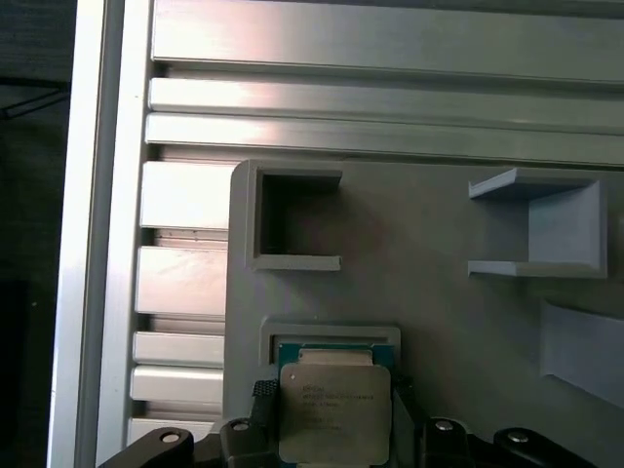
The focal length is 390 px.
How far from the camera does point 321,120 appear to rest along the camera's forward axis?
18.3 centimetres

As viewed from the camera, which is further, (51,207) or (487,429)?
(51,207)

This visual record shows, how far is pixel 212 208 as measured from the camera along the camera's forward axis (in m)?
0.182

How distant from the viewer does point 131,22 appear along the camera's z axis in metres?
0.184

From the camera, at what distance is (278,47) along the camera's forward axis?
0.184 metres

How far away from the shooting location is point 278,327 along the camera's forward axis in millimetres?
161

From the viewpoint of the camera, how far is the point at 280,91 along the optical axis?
0.184 metres

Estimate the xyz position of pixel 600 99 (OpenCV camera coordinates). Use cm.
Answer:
(13.9, -6.6, 18.3)

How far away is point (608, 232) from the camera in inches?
6.86

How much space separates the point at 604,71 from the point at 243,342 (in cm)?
21.2

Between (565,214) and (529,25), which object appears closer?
(565,214)

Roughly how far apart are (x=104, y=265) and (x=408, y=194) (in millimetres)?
146

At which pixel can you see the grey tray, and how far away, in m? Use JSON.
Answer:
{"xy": [429, 253], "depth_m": 0.174}

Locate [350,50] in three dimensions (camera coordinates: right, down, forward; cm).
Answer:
(1.9, -9.0, 18.4)

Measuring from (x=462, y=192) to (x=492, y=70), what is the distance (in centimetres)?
6.3

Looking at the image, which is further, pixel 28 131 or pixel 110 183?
pixel 28 131

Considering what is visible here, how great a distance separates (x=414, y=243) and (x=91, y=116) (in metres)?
0.163

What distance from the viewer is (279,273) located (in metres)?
0.173
